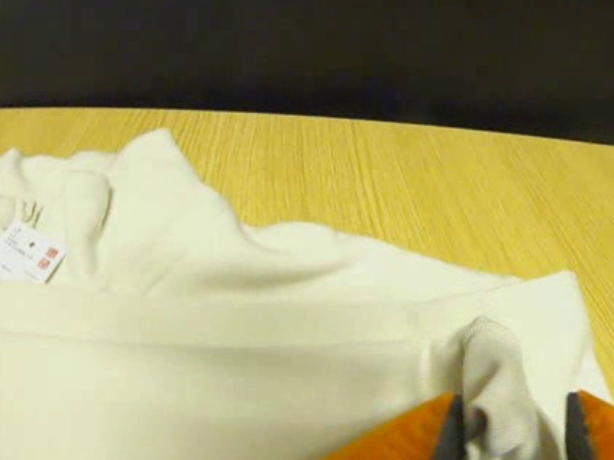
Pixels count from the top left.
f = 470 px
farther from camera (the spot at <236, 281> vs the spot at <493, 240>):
The spot at <493, 240>.
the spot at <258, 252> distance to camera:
203 millimetres.
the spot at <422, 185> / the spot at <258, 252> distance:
112 millimetres.
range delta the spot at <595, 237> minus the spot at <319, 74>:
-40 millimetres.
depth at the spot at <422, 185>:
260 millimetres.
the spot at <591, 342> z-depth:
176 millimetres.
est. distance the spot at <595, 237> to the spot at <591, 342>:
96 millimetres.
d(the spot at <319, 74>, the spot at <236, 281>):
159 millimetres.
